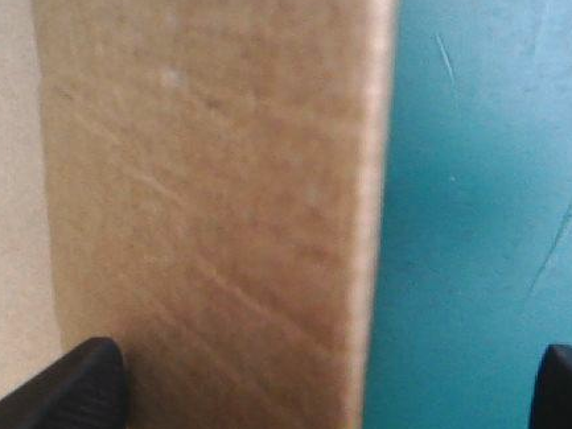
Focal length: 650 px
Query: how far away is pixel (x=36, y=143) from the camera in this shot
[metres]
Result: 0.188 meters
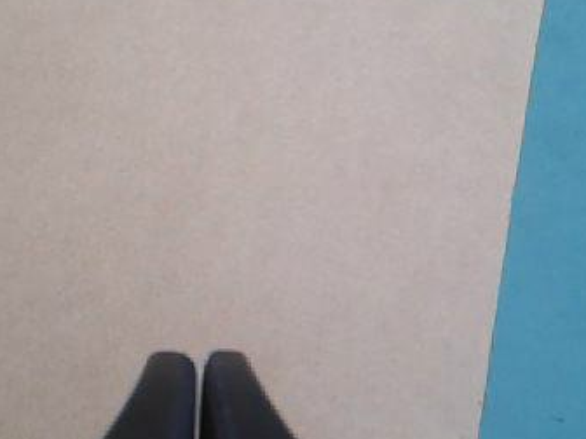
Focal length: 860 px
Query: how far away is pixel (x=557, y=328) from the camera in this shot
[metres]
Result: 0.307 meters
